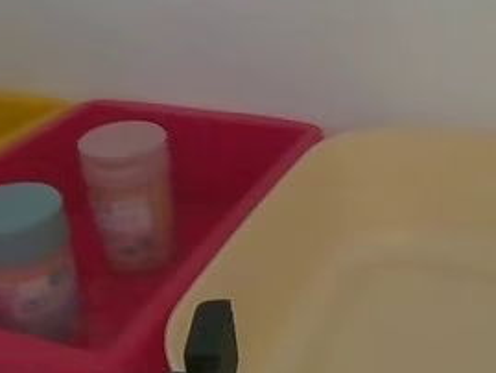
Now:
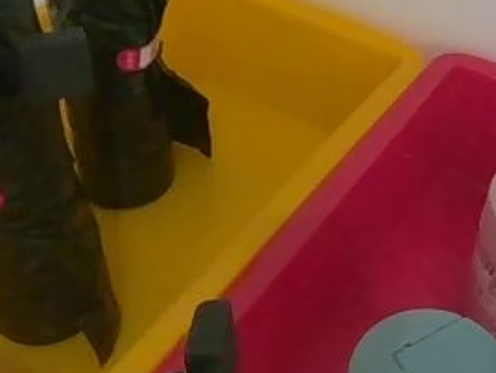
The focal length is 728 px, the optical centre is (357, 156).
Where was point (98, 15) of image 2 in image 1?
out of view
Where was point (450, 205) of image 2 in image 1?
hidden
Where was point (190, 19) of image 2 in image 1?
out of view
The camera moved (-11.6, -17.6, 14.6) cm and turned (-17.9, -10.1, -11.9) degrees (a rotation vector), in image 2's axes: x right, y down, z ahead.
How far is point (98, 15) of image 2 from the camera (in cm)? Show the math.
In image 1: out of view, so can't triangulate
Depth by eye ≈ 27.0 cm
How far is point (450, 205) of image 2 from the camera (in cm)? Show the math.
In image 1: hidden, so can't triangulate
Depth by eye ≈ 35.9 cm
